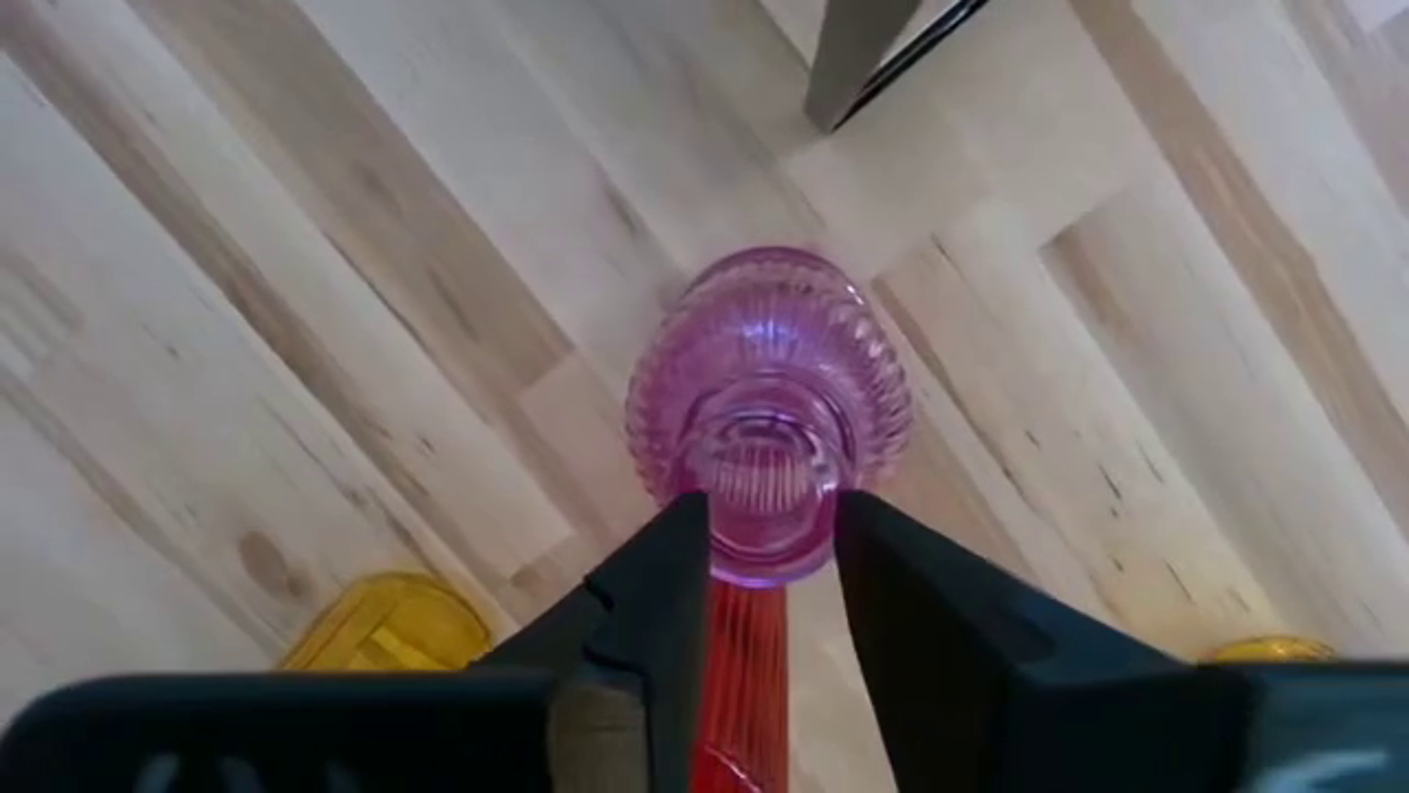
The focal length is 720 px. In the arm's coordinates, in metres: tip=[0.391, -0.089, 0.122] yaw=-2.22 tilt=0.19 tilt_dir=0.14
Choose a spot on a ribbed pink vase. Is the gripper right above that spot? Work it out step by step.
Ribbed pink vase: at (769, 415)
Where the gripper would land: (793, 489)
Offset right in the picture ≈ -0.005 m
Offset up in the picture ≈ 0.011 m
Picture right, in the arm's axes = (cos(yaw), sin(yaw)) = (cos(-2.22), sin(-2.22)) = (-0.605, -0.797)
Picture up, in the arm's axes = (-sin(yaw), cos(yaw)) = (0.797, -0.605)
Move = offset right × picture right + offset up × picture up = -0.005 × (-0.605, -0.797) + 0.011 × (0.797, -0.605) = (0.012, -0.003) m
Target = tip + move = (0.391, -0.089) + (0.012, -0.003) = (0.403, -0.092) m
Distance to move = √(0.012² + (-0.003)²) = 0.012 m
Lined up (within 0.02 m)? 0.012 < 0.02, so yes
